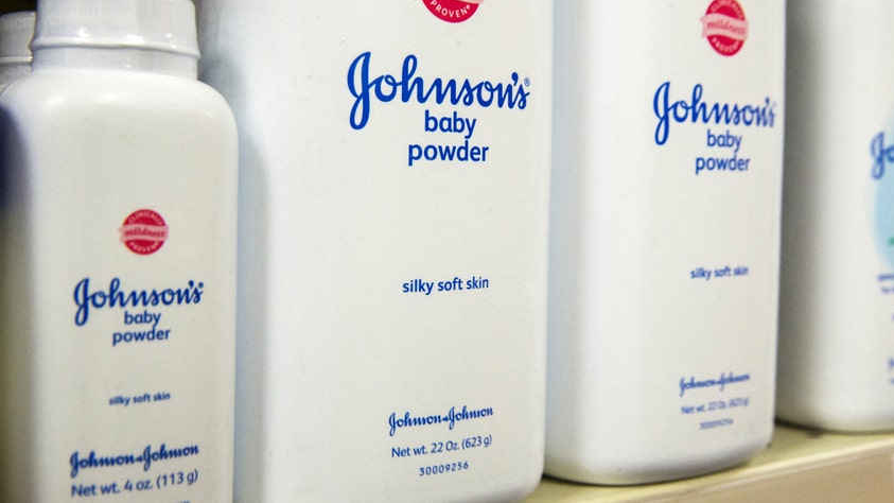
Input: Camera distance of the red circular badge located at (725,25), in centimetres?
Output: I'd estimate 51.7cm.
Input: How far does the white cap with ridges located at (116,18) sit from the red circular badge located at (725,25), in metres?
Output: Approximately 0.207m.
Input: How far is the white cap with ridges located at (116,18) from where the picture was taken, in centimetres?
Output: 42.1cm or so.
